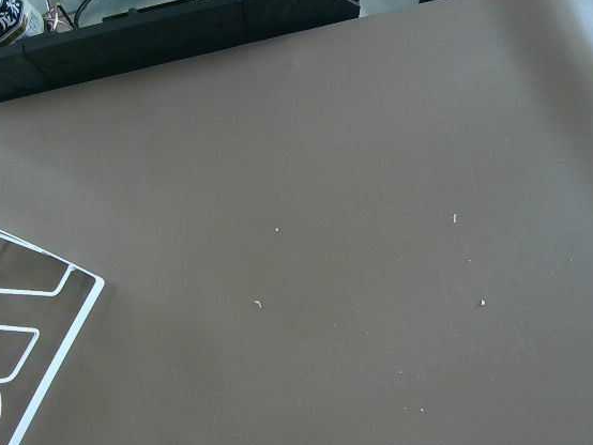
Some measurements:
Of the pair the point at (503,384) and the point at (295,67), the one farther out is the point at (295,67).
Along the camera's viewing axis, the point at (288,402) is 377 mm out.
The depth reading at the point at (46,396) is 380 mm.
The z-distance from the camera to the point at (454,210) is 416 mm.
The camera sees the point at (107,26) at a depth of 411 mm.
